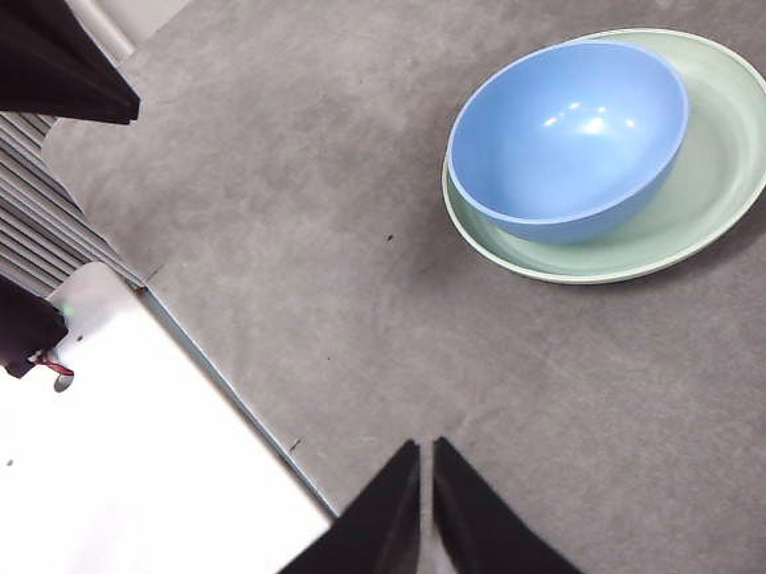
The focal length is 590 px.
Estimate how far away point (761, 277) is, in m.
0.320
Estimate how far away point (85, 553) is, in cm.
38.6
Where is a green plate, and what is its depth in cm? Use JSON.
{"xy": [723, 168], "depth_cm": 35.3}
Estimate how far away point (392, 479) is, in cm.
10.2
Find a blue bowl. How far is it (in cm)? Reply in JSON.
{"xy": [564, 144], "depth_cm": 39.9}
